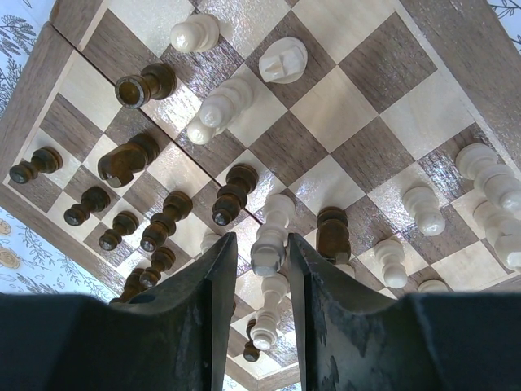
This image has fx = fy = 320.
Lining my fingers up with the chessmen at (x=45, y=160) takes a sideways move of 0.127 m left.
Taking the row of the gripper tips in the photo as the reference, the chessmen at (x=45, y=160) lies above it.
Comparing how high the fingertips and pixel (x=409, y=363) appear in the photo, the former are higher.
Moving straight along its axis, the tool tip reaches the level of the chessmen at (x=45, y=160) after 0.057 m.
